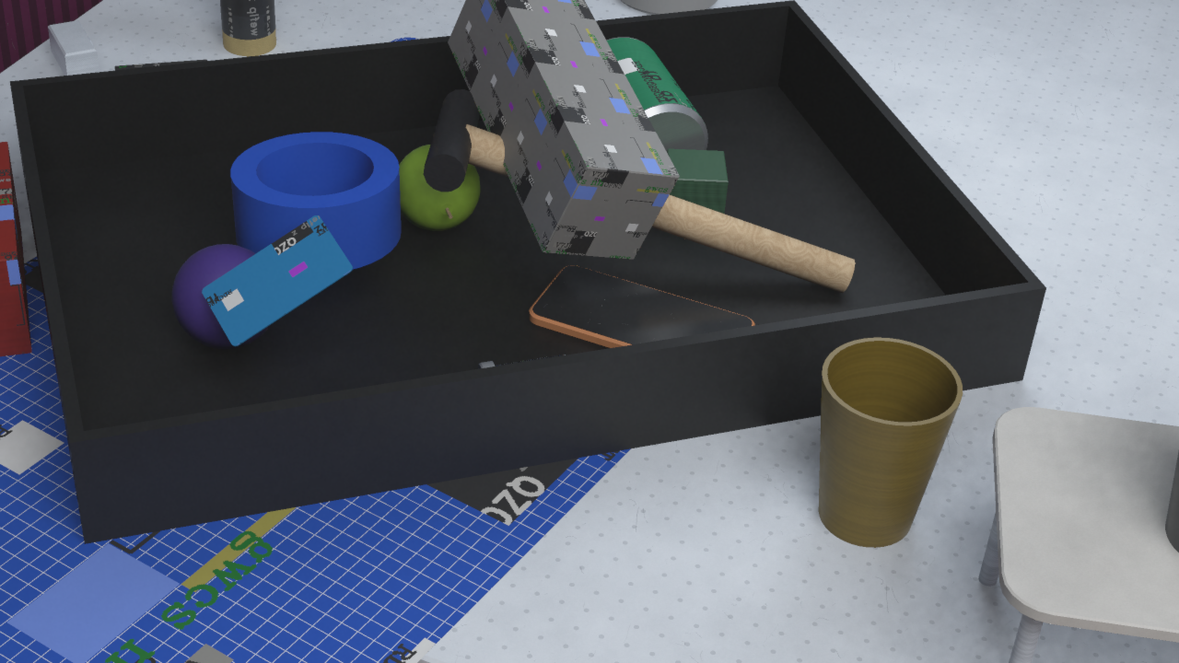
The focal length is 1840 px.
Question: Which of the surface at (447, 136) and the block at pixel (73, 49) is the camera farther from?
Answer: The block at pixel (73, 49) is the more distant one.

Question: In this image, which is closer: the hammer at pixel (673, 217) or the cup at pixel (878, 452)?
Answer: The cup, by the look of it.

Question: Give me the depth of the card at pixel (276, 280). Roughly is fine.
Answer: Approximately 1124mm.

